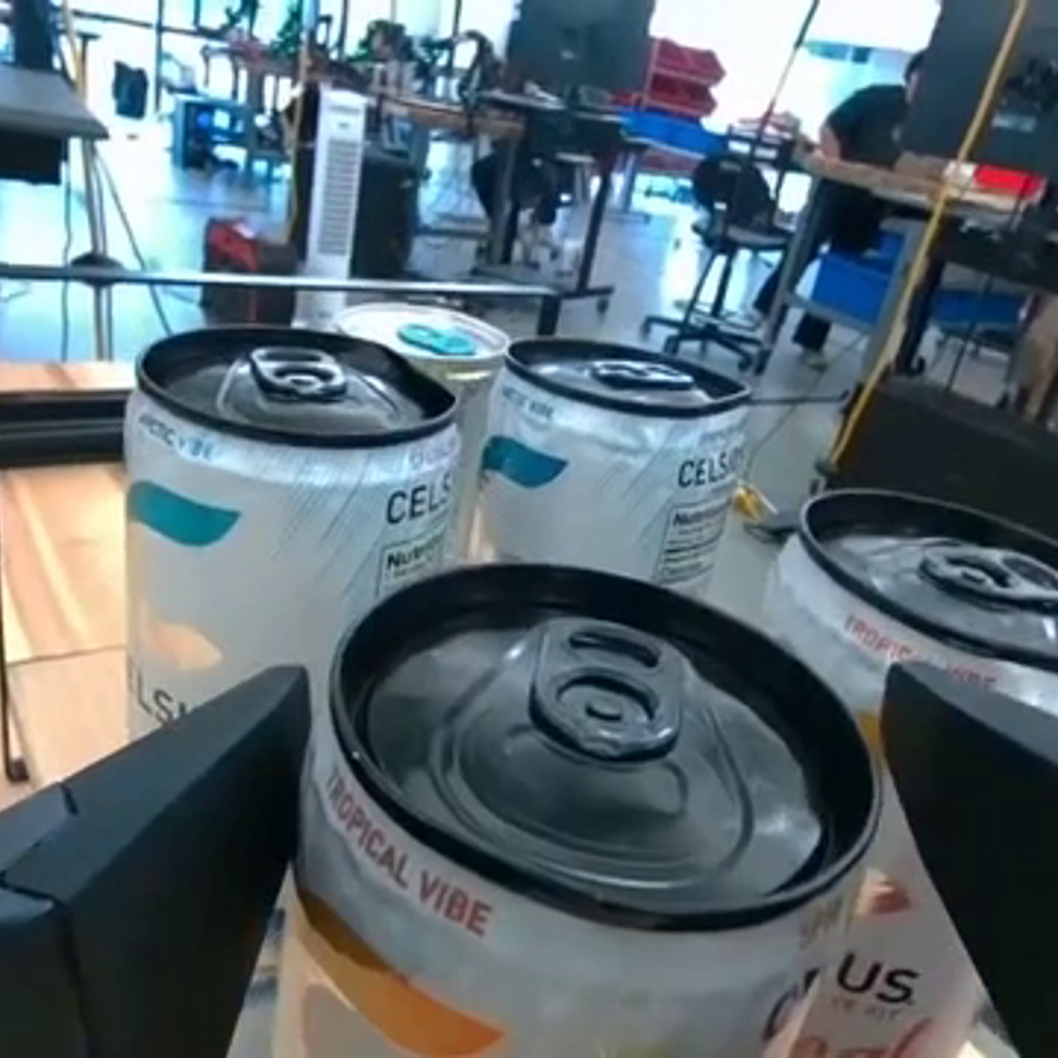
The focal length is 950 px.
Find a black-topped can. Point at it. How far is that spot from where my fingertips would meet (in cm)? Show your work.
Where the fingertips would meet: pixel (611, 698), depth ≈ 10.9 cm
Black-topped can: pixel (598, 771), depth ≈ 9.0 cm
Forward = object depth − fingertip depth = 9.0 − 10.9 = -1.9 cm
Right of the fingertips ≈ -0.3 cm
Down from the fingertips ≈ 0.4 cm
Straight-line distance = √(forward² + right² + down²) = √((-1.9)² + (-0.3)² + 0.4²) = 2.0 cm
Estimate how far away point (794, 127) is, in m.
4.390
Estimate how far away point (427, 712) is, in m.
0.094
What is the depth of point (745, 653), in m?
0.110
